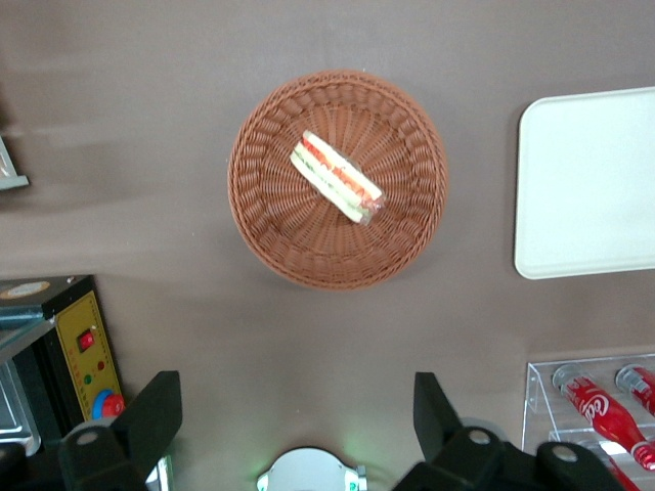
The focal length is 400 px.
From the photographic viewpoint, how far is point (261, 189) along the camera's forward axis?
572mm

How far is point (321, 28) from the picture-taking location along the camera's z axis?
0.523 meters

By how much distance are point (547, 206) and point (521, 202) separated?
0.040 metres

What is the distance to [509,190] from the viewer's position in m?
0.585

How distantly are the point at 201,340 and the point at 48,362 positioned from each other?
0.688ft

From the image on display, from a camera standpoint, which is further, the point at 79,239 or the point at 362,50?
the point at 79,239

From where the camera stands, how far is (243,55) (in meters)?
0.533

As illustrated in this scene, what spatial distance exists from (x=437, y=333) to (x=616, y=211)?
0.326 m

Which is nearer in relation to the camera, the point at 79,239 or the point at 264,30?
the point at 264,30

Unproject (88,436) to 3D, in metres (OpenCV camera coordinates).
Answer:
(-0.064, 0.049, 0.104)

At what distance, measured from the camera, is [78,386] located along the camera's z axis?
56.1 centimetres

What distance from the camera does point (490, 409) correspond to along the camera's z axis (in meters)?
0.697

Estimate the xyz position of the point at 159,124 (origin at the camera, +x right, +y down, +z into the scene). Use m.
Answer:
(-0.242, -0.179, 0.559)

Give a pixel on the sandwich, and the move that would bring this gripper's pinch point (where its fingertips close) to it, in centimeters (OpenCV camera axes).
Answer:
(337, 176), offset (2.1, -14.4, 32.4)

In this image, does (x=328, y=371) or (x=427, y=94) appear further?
(x=328, y=371)

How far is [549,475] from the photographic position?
91 millimetres

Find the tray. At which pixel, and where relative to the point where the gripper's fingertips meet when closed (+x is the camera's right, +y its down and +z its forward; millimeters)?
(588,184), offset (392, -150, 416)

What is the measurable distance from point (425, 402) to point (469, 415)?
0.660 metres

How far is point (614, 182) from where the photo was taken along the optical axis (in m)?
0.579
